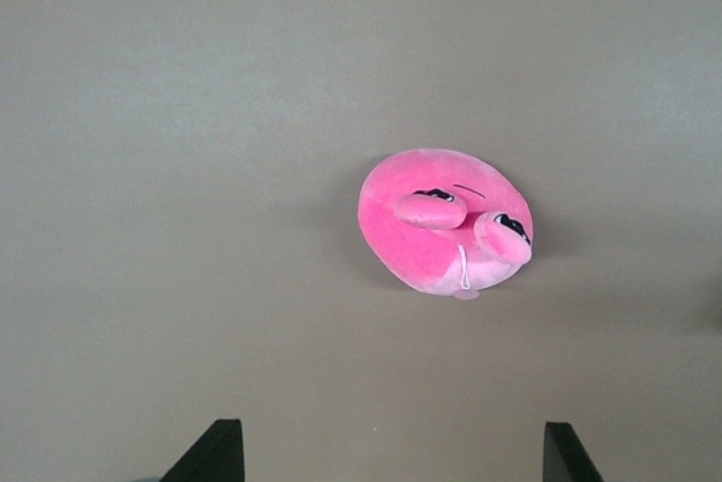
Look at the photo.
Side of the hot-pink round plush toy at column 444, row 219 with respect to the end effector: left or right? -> Right.
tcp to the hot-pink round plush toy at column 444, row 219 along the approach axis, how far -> 270 millimetres.
